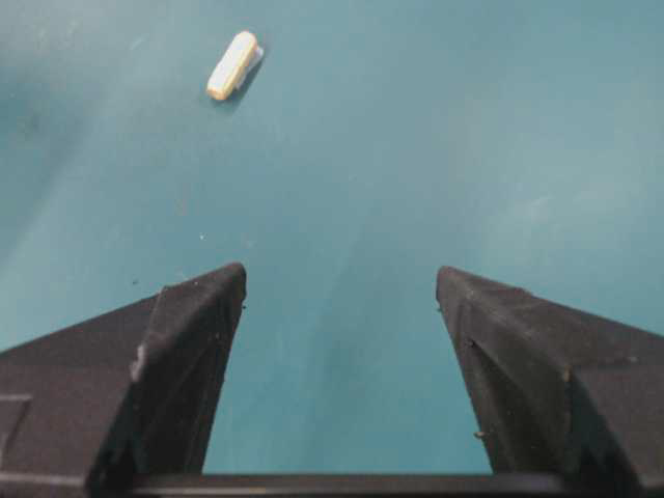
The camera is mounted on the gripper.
Figure out the length of the small cream cylindrical rod.
2.5 cm.

How wide is the small cream cylindrical rod from the gripper's point of view?
1.0 cm.

What distance is the small cream cylindrical rod from the camera at?
21.5 cm.

